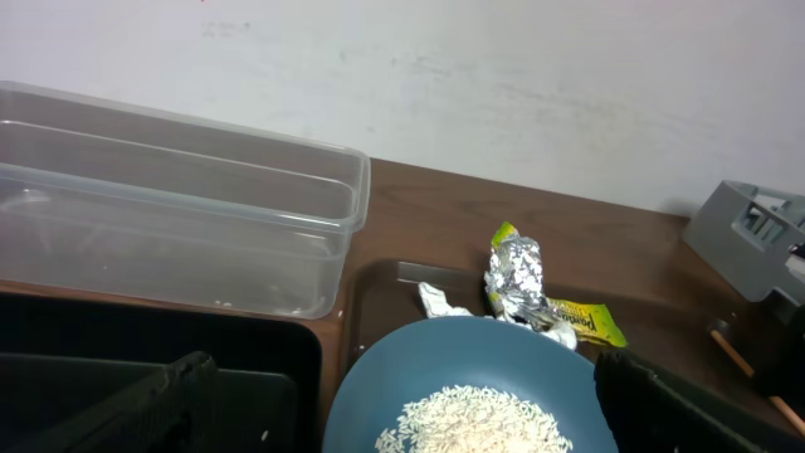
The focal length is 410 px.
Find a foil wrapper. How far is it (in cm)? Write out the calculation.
Position in the image: (516, 290)
Endpoints: (487, 287), (542, 270)
Size in the image = sqrt((542 - 487)^2 + (287 - 270)^2) = 58 px
Actual size: about 5.3 cm
Distance from the camera = focal length * actual size / size in the image = 410 * 5.3 / 58 = 37.5 cm
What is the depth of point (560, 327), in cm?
32.4
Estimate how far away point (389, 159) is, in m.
0.62
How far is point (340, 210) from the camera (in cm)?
38.2
